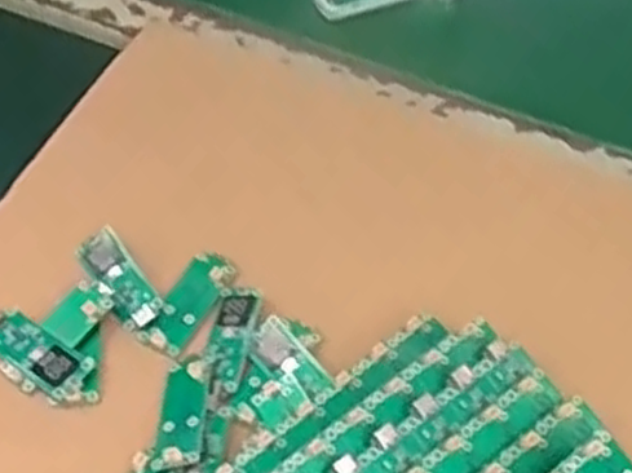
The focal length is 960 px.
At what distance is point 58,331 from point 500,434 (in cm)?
17.8

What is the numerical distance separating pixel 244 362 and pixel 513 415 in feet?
0.352

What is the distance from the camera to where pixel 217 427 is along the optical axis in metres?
0.367

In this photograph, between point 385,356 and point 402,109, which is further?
point 402,109

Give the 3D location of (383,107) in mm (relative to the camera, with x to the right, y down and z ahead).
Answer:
(33, -64, 477)

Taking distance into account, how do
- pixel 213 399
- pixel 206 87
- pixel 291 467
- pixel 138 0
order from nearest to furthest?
pixel 291 467 < pixel 213 399 < pixel 206 87 < pixel 138 0

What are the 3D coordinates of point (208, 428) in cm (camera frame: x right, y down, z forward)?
(-4.0, 7.2, 36.4)

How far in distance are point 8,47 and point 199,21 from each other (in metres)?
0.099

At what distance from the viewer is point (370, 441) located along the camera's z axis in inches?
13.55

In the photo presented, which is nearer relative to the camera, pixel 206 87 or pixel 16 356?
pixel 16 356

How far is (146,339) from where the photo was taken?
0.393 m

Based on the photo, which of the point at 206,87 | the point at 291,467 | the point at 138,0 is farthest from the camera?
the point at 138,0

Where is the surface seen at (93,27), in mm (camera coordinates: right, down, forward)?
(-116, -109, 516)

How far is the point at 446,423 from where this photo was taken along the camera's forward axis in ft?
1.148

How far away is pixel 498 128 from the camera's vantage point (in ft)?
1.535

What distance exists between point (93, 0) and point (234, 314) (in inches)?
8.70

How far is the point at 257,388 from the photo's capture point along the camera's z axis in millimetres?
378

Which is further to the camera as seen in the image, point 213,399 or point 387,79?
point 387,79

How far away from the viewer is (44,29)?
0.519 meters

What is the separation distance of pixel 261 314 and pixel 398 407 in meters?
0.077

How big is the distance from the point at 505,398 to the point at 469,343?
0.086 feet

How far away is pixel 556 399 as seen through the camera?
0.355 metres

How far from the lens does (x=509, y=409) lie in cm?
35.3
